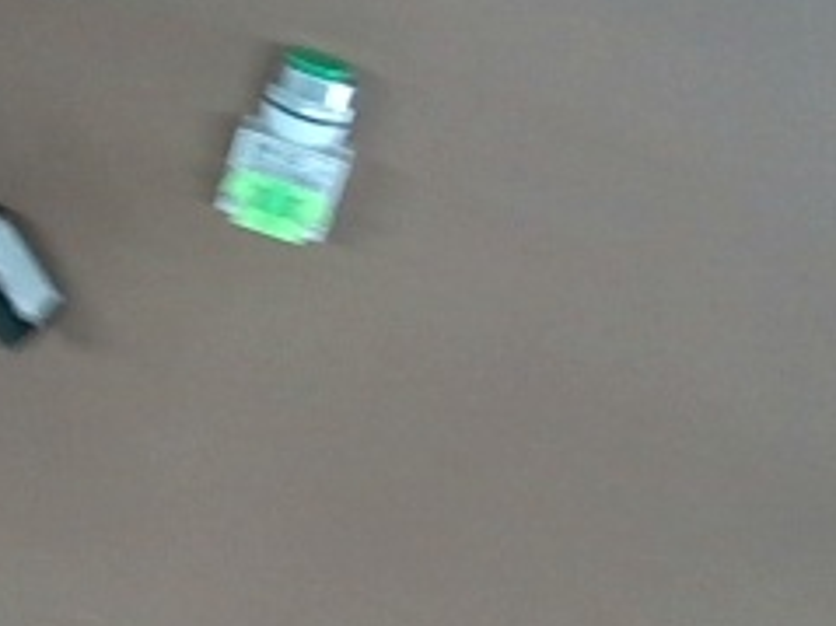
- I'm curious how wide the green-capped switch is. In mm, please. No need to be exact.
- 41 mm.
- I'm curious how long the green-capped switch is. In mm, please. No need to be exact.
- 65 mm.
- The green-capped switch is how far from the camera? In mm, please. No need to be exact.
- 473 mm.
